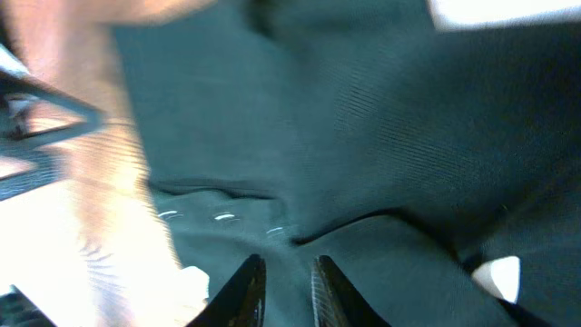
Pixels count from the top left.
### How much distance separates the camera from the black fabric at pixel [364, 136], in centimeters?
14.2

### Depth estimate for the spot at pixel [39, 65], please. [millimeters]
349

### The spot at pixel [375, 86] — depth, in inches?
5.4

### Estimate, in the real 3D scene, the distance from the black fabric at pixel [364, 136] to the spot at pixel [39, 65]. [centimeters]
40.6

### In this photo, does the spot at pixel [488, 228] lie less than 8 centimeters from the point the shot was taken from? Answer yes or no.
no

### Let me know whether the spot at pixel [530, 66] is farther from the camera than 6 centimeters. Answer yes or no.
yes

